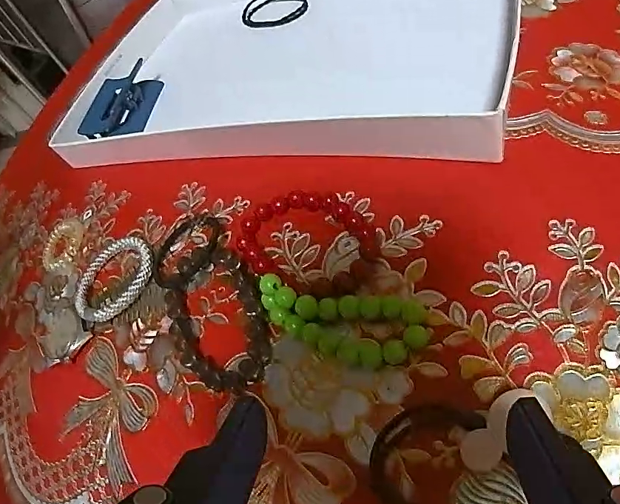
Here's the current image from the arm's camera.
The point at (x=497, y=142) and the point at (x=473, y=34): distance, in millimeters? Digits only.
111
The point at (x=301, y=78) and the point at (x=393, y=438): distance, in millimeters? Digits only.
223
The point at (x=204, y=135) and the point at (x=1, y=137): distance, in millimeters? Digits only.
3374
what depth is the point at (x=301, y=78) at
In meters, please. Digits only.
0.28
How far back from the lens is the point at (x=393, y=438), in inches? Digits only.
6
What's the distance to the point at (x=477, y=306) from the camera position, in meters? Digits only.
0.17
